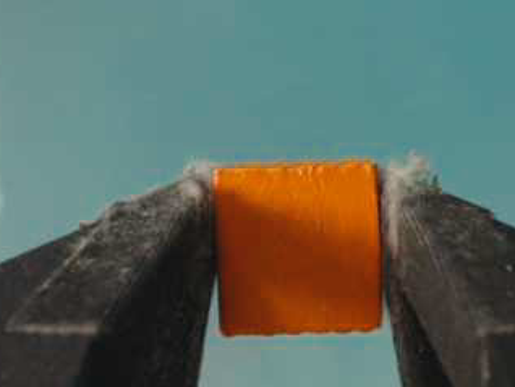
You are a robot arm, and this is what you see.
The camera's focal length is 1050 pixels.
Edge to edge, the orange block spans 2.2 centimetres.
